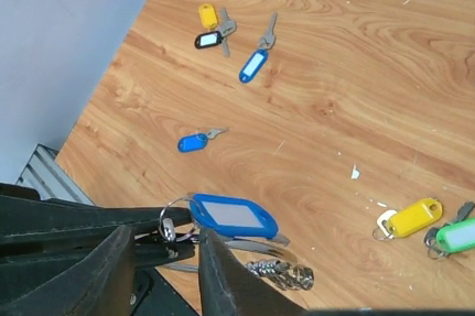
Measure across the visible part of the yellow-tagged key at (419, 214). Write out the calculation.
Physical span ≈ 5.0 cm
Endpoints: (388, 230), (441, 204)
Span in pixels = √((441 − 388)² + (230 − 204)²) = 59 px
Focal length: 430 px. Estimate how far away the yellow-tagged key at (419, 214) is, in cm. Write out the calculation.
Depth = focal length × physical span / span in pixels = 430 × 5.0 / 59 = 36.4 cm
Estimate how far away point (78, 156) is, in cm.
73.1
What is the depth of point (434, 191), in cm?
38.3
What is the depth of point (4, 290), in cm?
13.9
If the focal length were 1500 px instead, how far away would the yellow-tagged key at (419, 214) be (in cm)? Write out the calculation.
Depth = focal length × physical span / span in pixels = 1500 × 5.0 / 59 = 127.1 cm
